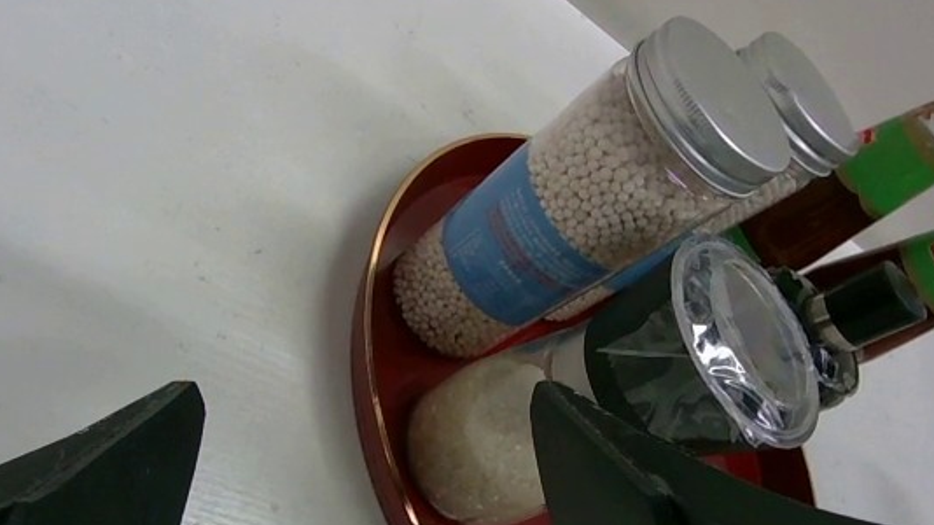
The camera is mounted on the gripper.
Looking down the gripper's axis, the fingertips are behind the blue label near column 539, row 235 by 0.089 m.
In the photo, the blue label near column 539, row 235 is found to the right of the gripper.
